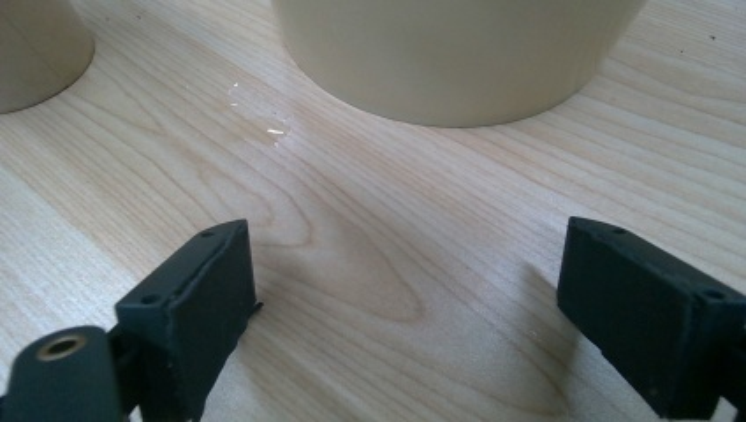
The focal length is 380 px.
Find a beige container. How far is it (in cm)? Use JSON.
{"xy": [433, 62], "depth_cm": 10.5}
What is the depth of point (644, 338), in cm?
6.6
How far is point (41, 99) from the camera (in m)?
0.13
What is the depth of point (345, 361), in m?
0.09
